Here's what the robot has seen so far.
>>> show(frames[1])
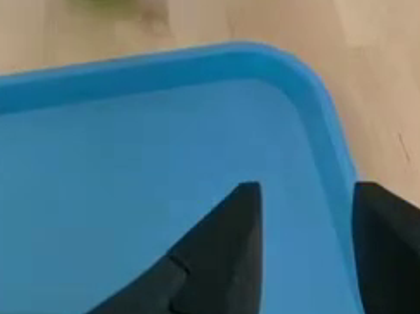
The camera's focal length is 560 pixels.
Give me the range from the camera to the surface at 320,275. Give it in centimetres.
37.4 centimetres
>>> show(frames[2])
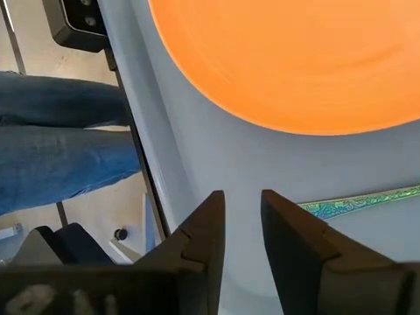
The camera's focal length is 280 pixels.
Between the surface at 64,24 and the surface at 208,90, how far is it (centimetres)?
14.7 centimetres
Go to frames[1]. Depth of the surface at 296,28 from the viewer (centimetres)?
46.2 centimetres
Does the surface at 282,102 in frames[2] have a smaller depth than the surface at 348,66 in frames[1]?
yes
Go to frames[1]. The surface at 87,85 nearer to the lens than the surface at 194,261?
no
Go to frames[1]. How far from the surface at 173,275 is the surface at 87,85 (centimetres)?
37.3 centimetres
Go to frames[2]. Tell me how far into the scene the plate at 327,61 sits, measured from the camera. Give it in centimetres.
17.5 centimetres
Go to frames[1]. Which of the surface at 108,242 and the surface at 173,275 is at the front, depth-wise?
the surface at 173,275
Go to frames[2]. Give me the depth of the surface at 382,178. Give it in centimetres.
17.1 centimetres
